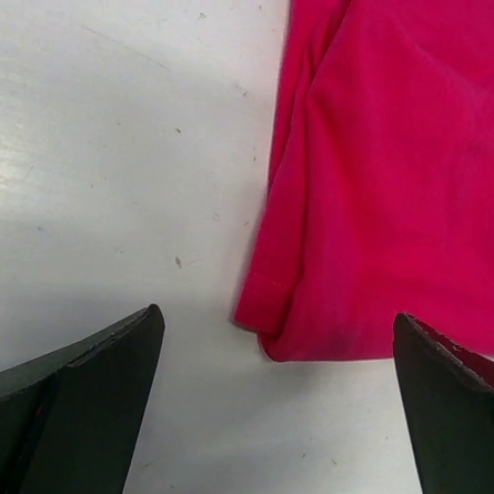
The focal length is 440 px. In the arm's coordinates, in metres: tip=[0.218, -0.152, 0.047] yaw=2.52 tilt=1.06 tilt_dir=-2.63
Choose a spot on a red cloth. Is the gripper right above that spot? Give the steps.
Red cloth: pixel (426, 185)
Where the gripper would land: (224, 313)
Error right in the image ≈ 0.096 m
Error up in the image ≈ 0.062 m
Image right, in the arm's axes = (cos(yaw), sin(yaw)) = (cos(2.52), sin(2.52)) = (-0.813, 0.582)
Image up, in the arm's axes = (-sin(yaw), cos(yaw)) = (-0.582, -0.813)
Move = error right * image right + error up * image up = 0.096 * (-0.813, 0.582) + 0.062 * (-0.582, -0.813) = (-0.114, 0.005) m
New position = tip + move = (0.218, -0.152) + (-0.114, 0.005) = (0.104, -0.147) m
Length of the move = sqrt((-0.114)^2 + 0.005^2) = 0.114 m
Lined up (within 0.02 m)? 0.114 >= 0.02, so no
